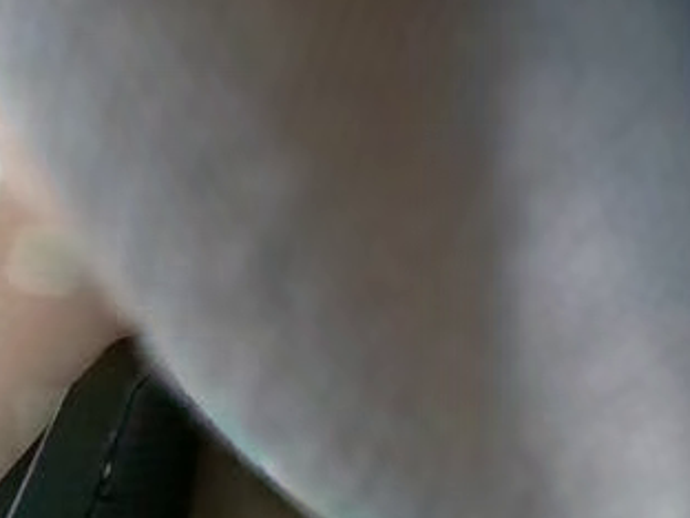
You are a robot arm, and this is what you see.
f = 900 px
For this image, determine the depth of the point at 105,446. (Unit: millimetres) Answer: 82 mm
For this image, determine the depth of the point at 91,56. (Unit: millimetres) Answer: 66 mm
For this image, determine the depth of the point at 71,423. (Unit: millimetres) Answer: 85 mm
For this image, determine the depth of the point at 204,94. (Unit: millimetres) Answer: 64 mm
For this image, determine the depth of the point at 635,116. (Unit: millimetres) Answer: 62 mm
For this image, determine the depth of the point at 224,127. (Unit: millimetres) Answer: 65 mm
